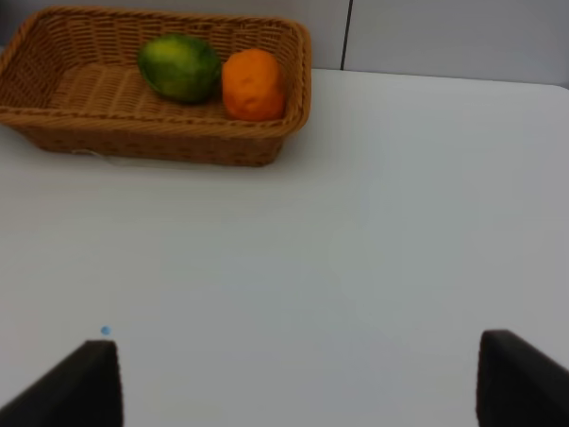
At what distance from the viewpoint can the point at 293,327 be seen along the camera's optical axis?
1.420 ft

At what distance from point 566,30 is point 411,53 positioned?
159 mm

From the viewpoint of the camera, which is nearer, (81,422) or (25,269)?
(81,422)

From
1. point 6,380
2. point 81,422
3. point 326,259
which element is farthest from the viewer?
point 326,259

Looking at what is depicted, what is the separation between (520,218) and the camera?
1.702ft

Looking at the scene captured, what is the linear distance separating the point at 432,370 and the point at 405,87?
13.88 inches

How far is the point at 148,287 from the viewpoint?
453mm

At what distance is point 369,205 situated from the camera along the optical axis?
523 mm

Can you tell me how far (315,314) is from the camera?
0.441m

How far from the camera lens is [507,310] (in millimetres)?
450

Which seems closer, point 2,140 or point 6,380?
point 6,380

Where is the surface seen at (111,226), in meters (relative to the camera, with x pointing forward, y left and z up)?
(0.495, 0.150, -0.011)

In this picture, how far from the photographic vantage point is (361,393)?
0.399m

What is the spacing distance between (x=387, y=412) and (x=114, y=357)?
0.312 m

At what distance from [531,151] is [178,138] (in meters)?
0.352

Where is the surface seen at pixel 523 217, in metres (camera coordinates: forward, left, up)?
(0.520, -0.216, -0.004)

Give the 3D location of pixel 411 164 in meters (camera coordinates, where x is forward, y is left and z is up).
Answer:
(0.563, -0.126, 0.048)

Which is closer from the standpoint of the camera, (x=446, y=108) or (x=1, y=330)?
(x=1, y=330)

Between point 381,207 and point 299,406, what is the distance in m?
0.207

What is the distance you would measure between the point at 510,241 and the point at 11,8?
56.9 cm

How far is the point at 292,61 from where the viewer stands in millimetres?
590

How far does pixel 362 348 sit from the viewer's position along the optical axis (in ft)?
1.388

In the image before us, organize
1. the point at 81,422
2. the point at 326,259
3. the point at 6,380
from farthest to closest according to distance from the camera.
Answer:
the point at 326,259
the point at 6,380
the point at 81,422
